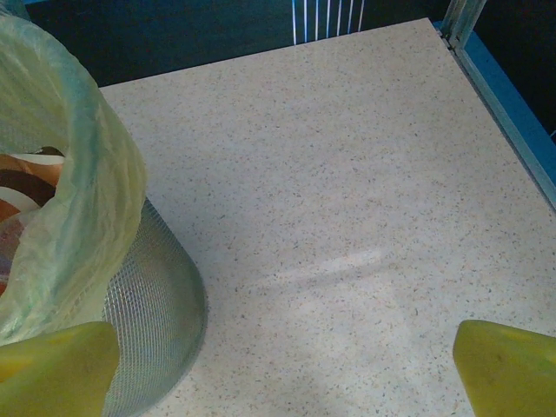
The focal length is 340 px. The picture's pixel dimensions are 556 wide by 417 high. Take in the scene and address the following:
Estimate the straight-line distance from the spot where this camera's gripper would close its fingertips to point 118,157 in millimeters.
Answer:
116

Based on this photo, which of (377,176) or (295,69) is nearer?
(377,176)

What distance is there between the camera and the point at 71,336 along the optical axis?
3.09 inches

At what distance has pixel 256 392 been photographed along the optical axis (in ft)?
1.140

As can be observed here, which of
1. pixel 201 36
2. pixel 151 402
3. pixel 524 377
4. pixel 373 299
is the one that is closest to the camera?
pixel 524 377

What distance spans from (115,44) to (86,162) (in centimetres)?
45.8

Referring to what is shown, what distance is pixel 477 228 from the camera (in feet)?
1.331

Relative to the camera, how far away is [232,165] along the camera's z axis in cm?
47.0

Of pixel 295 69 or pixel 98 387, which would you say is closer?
pixel 98 387

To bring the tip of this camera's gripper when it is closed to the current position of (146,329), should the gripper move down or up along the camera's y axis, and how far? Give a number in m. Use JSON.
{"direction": "down", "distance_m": 0.048}

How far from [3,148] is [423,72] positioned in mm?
533

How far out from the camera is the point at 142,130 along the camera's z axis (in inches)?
20.03

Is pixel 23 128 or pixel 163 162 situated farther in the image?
pixel 163 162

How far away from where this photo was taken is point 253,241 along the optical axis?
1.378 feet

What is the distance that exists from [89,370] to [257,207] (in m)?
0.362

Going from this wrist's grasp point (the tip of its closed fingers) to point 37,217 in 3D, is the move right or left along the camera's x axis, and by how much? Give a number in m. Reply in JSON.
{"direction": "left", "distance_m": 0.089}

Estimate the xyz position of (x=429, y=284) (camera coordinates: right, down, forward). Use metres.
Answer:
(0.170, 0.082, 0.382)

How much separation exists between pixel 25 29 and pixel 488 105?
545 mm

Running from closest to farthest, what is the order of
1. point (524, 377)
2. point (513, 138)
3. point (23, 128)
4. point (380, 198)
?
point (524, 377), point (23, 128), point (380, 198), point (513, 138)

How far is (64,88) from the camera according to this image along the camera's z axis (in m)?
0.157

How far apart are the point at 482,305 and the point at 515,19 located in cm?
40.8

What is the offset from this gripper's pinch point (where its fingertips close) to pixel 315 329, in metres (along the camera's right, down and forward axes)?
(0.038, 0.094, 0.277)

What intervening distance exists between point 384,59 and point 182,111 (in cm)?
32.8

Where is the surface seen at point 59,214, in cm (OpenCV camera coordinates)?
(-8.1, 0.1, 12.4)

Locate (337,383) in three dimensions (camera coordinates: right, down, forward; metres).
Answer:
(0.060, 0.176, 0.346)

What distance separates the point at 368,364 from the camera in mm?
351

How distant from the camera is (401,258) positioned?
39.7cm
